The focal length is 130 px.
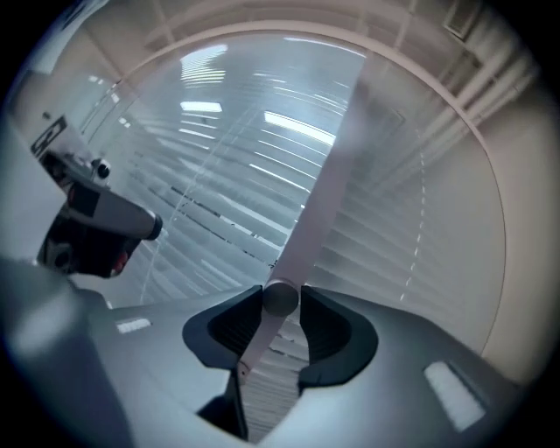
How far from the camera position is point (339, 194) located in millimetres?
127

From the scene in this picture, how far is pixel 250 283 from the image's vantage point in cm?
13.6

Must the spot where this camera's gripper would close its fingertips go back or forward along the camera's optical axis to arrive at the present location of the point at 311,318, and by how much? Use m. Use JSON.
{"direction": "back", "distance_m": 0.028}

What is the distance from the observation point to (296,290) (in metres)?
0.102

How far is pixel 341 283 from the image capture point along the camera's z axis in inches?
5.18

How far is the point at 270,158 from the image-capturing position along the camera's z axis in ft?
0.545

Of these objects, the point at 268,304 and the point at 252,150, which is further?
the point at 252,150

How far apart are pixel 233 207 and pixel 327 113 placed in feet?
0.730

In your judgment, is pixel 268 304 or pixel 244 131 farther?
pixel 244 131

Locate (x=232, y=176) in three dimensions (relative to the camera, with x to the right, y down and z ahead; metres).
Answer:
(-0.064, -0.058, 0.162)

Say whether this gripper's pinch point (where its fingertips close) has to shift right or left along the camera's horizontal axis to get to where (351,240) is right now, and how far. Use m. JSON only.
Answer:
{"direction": "right", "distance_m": 0.087}

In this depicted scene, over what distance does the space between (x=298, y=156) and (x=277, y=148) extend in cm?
3.1

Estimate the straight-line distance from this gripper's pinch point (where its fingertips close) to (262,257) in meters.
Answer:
0.039

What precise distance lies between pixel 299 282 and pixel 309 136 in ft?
0.636

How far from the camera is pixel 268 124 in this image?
0.590 feet

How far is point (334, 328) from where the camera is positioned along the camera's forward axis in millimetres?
57

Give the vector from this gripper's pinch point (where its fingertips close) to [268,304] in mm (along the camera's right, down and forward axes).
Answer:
(-5, 23, 1)

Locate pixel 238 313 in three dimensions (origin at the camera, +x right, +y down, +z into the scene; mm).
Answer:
(-25, 55, 67)

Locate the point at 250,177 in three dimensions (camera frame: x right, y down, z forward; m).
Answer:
(-0.039, -0.056, 0.161)

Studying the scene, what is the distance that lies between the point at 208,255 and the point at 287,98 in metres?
0.289

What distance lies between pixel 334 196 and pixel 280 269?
87 millimetres

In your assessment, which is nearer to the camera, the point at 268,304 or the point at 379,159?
the point at 268,304

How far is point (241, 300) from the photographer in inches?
2.80

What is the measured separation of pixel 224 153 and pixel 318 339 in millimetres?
230

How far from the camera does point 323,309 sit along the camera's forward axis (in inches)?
2.67
